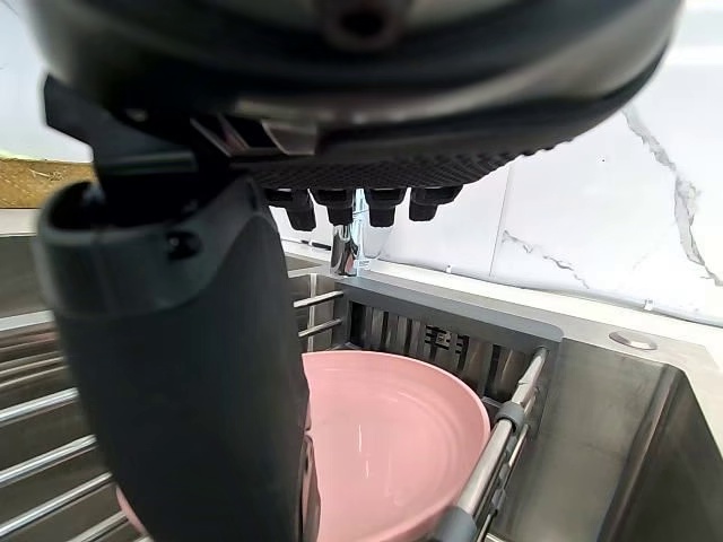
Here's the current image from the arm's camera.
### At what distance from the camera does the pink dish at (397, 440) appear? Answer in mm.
Around 229 mm.

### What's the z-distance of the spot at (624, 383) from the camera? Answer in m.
Around 0.221 m.

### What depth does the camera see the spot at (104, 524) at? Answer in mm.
Around 178 mm.

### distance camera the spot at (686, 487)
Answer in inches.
Around 6.2 in.

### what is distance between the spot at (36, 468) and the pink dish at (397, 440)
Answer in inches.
Around 7.8 in.

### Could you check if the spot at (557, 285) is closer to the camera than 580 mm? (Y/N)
Y.

